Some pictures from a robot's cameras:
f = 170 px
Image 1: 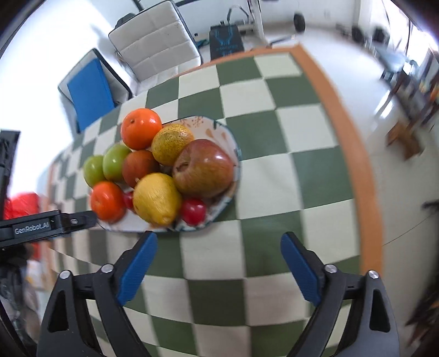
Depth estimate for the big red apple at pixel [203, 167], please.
The big red apple at pixel [203, 167] sits about 5.8 inches away.
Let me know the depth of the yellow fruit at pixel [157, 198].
That's 6.0 inches.
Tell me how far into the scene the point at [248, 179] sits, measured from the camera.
7.9 inches.
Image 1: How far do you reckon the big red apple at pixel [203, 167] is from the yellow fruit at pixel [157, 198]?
The distance is about 2.1 inches.
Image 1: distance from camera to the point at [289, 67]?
It's roughly 8.8 inches from the lens.
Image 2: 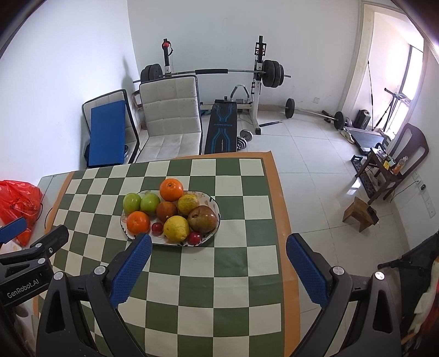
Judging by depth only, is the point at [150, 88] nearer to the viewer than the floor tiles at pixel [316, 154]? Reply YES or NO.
YES.
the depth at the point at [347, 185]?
Depth: 54.3 inches.
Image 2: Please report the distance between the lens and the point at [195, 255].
Looks like 15.0 inches.
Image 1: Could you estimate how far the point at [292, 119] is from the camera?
Maybe 8.0 inches.
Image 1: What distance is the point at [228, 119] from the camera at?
I'd say 8.9 inches.
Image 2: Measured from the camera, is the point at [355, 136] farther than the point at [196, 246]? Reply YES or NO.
YES.
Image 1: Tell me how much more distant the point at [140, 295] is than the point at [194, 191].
About 1.7 inches further away.
